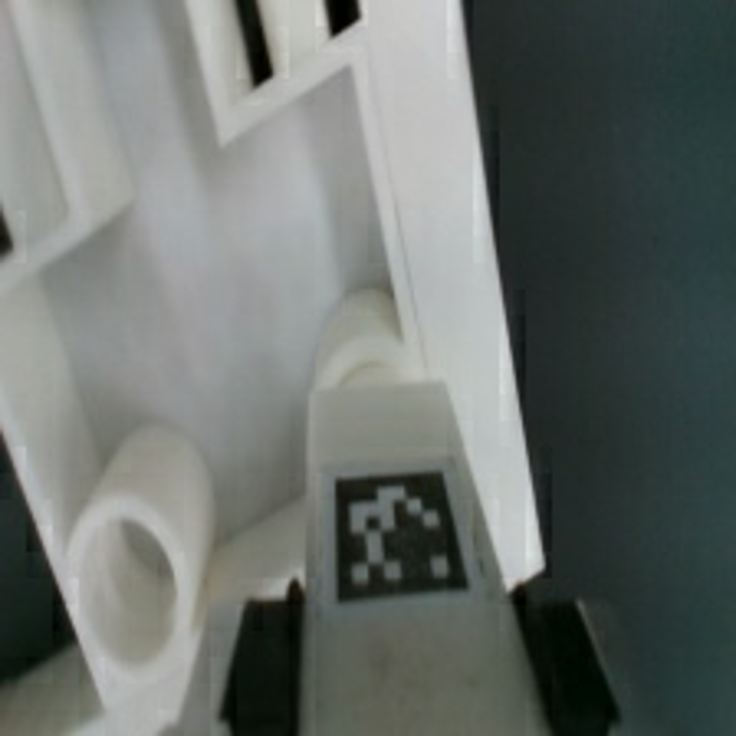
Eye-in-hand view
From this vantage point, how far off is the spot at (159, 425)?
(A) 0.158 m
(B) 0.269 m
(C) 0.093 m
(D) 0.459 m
(A) 0.158 m
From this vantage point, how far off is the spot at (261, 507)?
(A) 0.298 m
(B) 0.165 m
(B) 0.165 m
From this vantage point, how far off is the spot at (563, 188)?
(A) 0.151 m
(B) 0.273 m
(A) 0.151 m
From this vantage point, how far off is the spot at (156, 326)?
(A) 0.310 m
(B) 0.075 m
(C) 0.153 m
(C) 0.153 m
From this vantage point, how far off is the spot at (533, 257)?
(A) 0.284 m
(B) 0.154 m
(B) 0.154 m
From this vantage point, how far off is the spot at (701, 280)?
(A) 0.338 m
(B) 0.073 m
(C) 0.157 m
(C) 0.157 m
